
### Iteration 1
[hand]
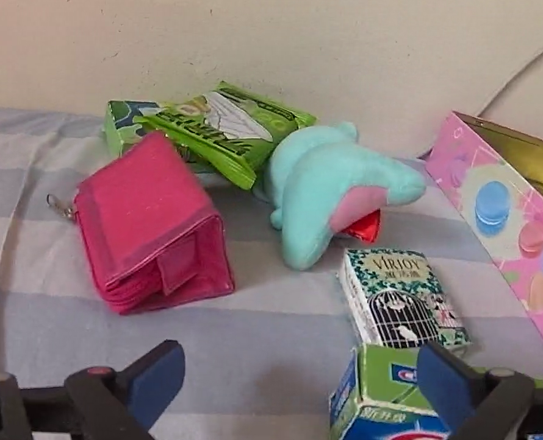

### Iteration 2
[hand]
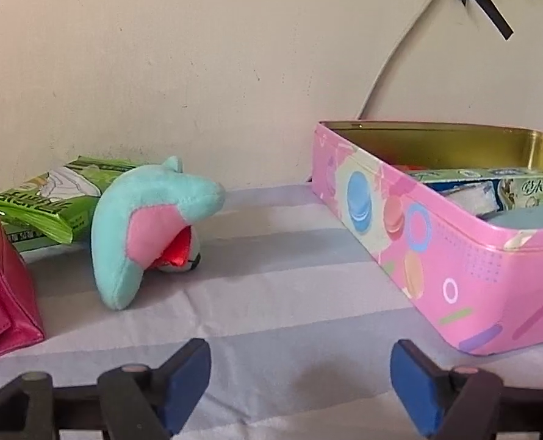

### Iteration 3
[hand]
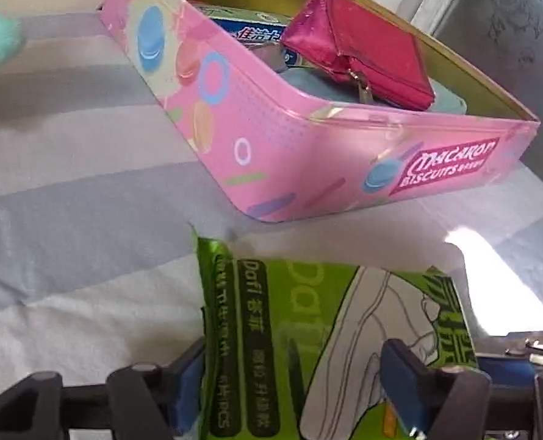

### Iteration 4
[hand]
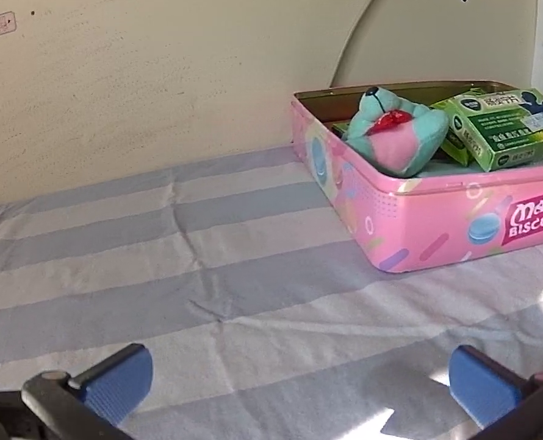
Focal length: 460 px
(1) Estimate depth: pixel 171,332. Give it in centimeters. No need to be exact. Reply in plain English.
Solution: It's 27 cm away.
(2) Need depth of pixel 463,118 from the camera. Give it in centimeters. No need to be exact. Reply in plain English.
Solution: Somewhere near 38 cm.
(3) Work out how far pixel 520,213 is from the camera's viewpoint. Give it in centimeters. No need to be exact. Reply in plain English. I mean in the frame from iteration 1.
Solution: Looks like 30 cm.
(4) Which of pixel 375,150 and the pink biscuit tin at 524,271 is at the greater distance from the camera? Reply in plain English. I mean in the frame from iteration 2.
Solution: Pixel 375,150 is more distant.
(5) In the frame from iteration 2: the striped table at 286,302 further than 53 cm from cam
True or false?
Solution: false
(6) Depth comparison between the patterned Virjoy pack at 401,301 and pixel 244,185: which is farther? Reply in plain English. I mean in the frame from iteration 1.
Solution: Pixel 244,185, by depth.
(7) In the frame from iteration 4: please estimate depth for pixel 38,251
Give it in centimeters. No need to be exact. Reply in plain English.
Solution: 38 cm from the camera.
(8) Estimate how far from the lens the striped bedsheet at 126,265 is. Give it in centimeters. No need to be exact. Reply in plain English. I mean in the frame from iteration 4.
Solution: Estimated at 34 cm.
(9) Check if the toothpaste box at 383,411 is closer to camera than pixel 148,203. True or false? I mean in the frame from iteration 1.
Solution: true
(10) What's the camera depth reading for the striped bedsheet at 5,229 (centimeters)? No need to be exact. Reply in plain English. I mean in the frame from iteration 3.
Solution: That's 17 cm.
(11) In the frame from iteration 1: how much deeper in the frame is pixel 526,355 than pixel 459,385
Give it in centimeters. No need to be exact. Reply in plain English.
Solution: Looks like 14 cm.
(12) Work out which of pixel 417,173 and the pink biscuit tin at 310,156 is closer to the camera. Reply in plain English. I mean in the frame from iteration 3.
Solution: The pink biscuit tin at 310,156, I think.
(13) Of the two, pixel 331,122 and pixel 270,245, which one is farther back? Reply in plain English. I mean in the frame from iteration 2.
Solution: Looks like pixel 331,122.
